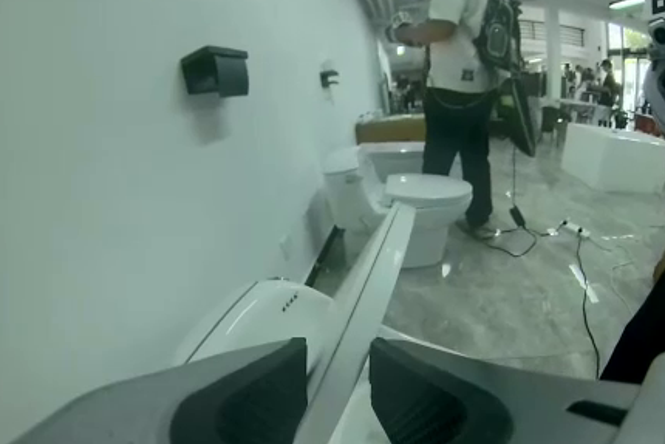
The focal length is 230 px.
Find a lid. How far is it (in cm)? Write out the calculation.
Position in the image: (415, 189)
Edges: (385, 189), (470, 194)
Apparent span = √((470 - 385)² + (194 - 189)²) = 85 px
True span ≈ 40.7 cm
Depth = focal length · true span / apparent span = 230 · 40.7 / 85 = 110.1 cm
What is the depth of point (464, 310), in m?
0.957
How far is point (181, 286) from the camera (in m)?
0.515
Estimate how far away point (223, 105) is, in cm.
64.2
